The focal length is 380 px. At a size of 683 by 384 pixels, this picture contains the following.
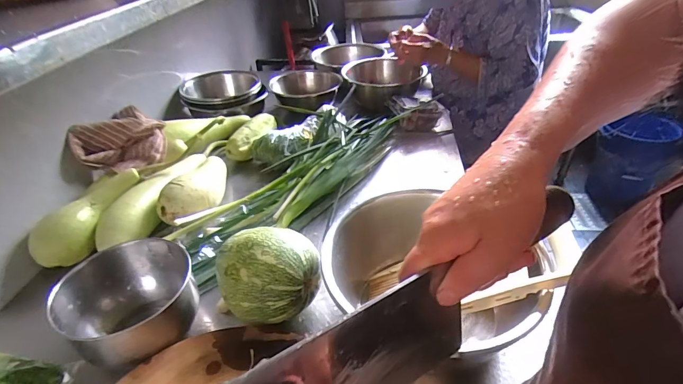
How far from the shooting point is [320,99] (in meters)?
1.065

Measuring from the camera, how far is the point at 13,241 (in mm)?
617

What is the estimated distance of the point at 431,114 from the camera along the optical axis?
39.01 inches

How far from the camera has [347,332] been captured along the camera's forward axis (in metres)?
0.233

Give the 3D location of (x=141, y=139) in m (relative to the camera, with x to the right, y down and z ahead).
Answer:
(-0.415, -0.109, 0.792)

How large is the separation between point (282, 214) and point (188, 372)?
301mm

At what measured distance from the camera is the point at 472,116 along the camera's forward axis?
1127 millimetres

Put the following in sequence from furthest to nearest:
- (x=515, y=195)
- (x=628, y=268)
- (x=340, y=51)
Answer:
(x=340, y=51) → (x=515, y=195) → (x=628, y=268)

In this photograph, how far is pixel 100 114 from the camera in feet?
2.884

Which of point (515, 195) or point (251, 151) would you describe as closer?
point (515, 195)

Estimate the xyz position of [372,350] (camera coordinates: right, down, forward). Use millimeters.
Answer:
(21, 106, 254)

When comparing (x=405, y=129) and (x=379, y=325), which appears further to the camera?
(x=405, y=129)

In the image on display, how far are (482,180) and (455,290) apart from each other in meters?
0.075

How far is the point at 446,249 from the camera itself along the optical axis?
9.66 inches

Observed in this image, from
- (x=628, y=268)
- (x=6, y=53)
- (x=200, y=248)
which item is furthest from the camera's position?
(x=200, y=248)

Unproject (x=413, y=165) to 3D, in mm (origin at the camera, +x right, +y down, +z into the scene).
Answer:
(184, -67, 975)

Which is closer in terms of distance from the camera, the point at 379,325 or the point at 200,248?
the point at 379,325

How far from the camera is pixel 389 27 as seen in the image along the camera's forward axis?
2344 mm

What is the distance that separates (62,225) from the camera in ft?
2.040

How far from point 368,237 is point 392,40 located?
817mm

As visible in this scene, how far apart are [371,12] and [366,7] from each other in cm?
5.2

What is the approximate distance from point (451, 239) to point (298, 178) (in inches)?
21.14

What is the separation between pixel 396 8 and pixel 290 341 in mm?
2257
